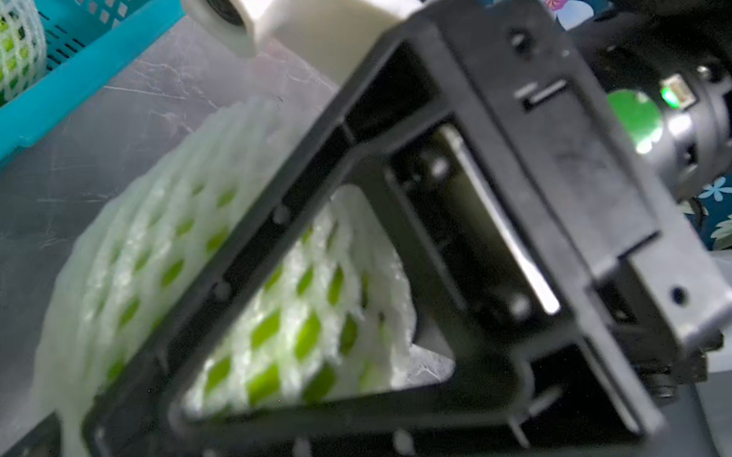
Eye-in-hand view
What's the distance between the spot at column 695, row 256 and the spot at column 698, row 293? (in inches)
0.2
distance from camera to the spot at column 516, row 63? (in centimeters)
6.9
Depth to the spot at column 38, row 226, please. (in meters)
0.216
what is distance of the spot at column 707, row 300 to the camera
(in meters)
0.077
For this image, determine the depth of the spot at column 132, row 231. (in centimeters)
7.8
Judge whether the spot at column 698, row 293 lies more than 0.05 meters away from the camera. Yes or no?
yes
